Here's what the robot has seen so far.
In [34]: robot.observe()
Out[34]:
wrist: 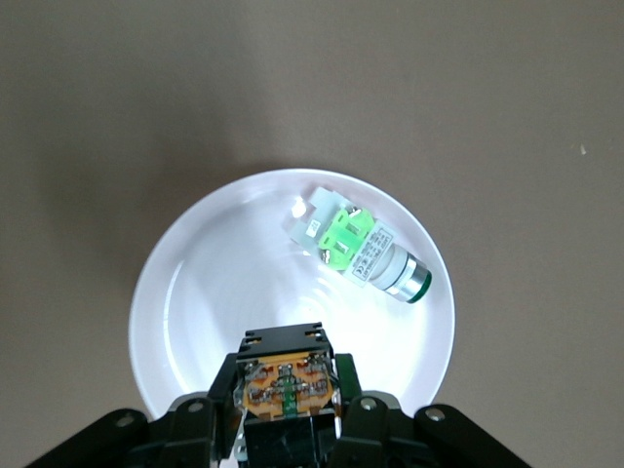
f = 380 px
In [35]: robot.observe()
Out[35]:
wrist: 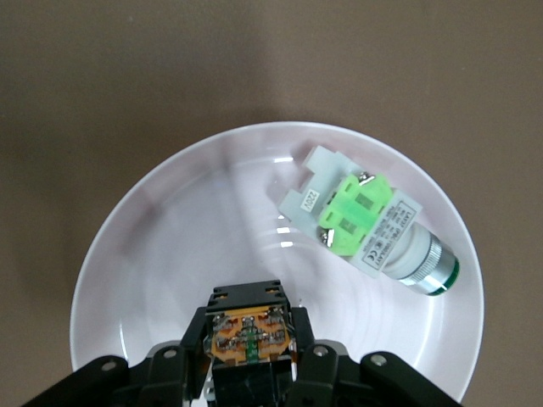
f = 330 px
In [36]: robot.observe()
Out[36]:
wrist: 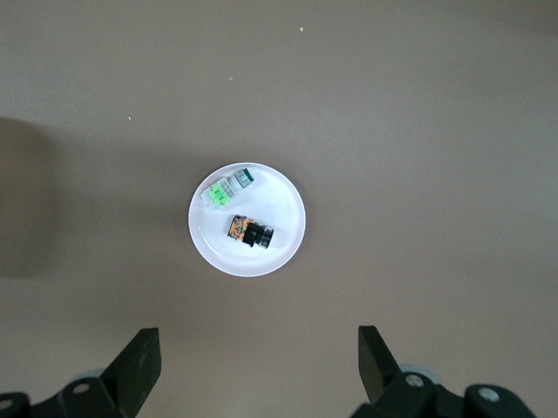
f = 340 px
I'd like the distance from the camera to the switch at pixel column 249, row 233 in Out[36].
around 52 centimeters

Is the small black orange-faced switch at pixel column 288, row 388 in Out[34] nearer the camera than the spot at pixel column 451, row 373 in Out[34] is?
yes

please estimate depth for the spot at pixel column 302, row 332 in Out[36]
around 59 centimeters

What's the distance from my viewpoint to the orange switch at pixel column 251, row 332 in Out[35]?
around 13 centimeters

